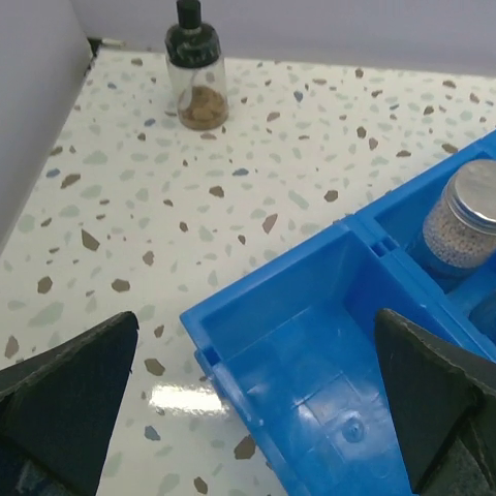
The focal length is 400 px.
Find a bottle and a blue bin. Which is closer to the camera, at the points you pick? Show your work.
Bottle: at (194, 61), depth ≈ 43.0 cm
Blue bin: at (282, 338), depth ≈ 37.2 cm
Comparison: 37.2 < 43.0
Closer: blue bin
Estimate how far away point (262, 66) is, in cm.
57.7
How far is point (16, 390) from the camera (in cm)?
8.1
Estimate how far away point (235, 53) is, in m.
0.603
